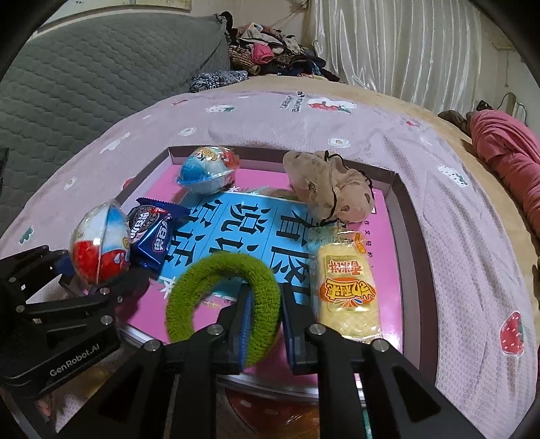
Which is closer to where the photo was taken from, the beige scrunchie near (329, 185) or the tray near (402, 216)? The beige scrunchie, by the look of it.
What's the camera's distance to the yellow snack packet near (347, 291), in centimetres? That's 11.7 centimetres.
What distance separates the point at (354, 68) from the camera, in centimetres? Around 145.0 centimetres.
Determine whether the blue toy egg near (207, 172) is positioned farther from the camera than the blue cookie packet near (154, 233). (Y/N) Y
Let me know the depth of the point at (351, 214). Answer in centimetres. 15.8 centimetres from the camera.
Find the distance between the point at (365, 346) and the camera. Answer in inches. The depth is 2.6 inches.
